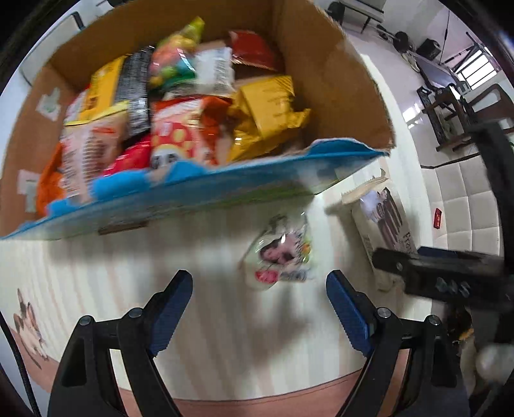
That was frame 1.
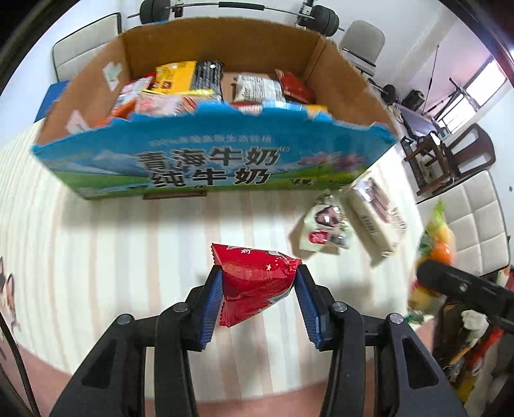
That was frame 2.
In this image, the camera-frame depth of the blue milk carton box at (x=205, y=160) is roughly 15 cm.
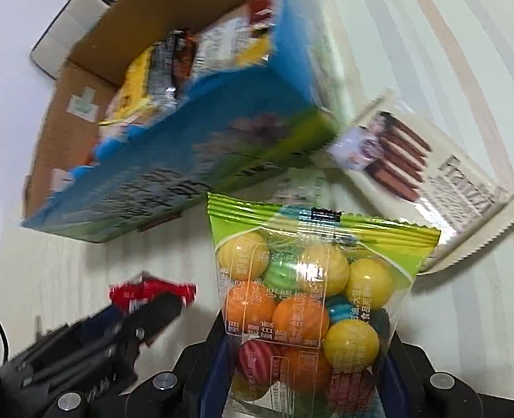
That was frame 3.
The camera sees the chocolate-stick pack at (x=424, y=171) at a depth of 17 cm.
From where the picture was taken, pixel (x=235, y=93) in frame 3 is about 16 cm away.
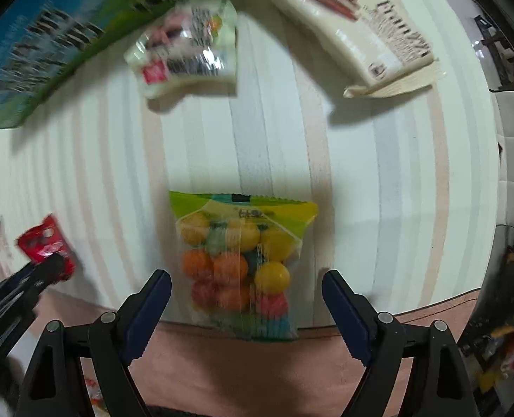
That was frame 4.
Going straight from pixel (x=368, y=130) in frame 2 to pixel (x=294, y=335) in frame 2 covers 20 cm.
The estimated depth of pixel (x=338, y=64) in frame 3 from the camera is 26 cm.
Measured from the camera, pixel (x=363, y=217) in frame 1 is 16 cm away.
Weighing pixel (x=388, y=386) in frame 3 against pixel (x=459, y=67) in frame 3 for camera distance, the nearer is pixel (x=388, y=386) in frame 3.
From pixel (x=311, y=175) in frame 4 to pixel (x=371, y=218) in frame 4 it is 5 cm.
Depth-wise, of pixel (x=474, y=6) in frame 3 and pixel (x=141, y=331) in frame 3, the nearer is pixel (x=141, y=331) in frame 3.
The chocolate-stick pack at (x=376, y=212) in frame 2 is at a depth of 20 cm.
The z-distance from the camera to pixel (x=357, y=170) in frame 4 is 11 cm.
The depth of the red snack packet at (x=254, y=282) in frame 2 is 11 cm.
